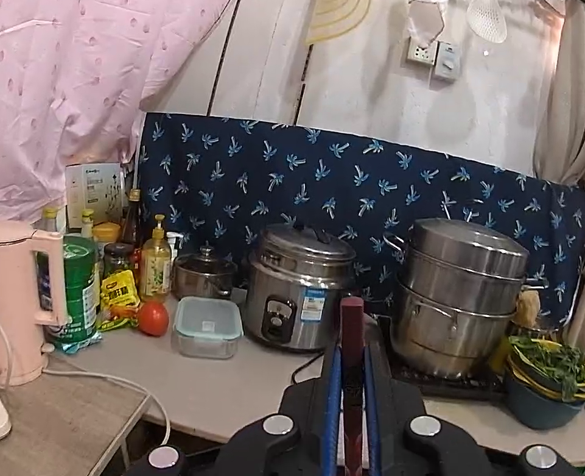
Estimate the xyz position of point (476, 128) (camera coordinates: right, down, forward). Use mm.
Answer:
(587, -366, 1074)

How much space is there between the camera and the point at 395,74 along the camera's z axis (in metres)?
1.075

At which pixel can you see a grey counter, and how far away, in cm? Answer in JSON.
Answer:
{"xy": [230, 383], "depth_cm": 69.0}

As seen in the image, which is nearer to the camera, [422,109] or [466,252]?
[466,252]

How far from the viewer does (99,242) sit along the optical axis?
0.901 metres

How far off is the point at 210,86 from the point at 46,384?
0.980 metres

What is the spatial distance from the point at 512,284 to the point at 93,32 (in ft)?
3.673

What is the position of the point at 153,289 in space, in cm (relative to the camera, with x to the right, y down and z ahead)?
(-37.2, 13.0, 94.0)

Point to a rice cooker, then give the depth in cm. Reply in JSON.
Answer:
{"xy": [297, 295], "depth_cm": 80.3}

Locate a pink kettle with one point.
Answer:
(17, 298)

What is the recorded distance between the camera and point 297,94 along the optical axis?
3.675 feet

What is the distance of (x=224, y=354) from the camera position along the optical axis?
2.517 ft

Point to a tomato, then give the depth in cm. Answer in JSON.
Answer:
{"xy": [152, 317], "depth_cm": 79.6}

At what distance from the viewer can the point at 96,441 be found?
0.424m

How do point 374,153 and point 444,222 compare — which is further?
point 374,153

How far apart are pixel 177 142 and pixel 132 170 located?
0.191 metres

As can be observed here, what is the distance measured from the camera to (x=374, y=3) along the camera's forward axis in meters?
1.036

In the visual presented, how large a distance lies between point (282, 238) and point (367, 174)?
1.151ft

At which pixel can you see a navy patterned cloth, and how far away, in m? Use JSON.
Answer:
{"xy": [352, 182], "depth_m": 1.033}

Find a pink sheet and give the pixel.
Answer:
[35,60]

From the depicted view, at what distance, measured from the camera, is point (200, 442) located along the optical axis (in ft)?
1.851

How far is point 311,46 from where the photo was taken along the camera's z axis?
108.8 centimetres
